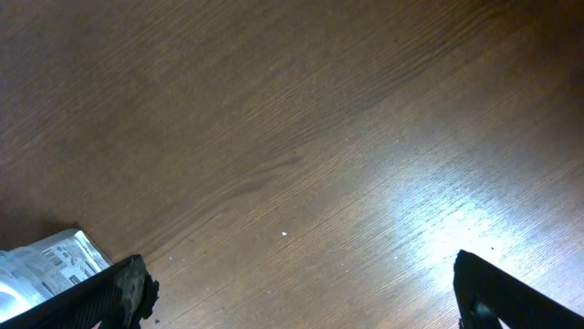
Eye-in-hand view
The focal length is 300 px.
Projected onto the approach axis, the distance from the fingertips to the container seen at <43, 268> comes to 120 mm.
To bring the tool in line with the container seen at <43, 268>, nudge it left.
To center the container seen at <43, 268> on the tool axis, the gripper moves 214 mm left and 117 mm down.
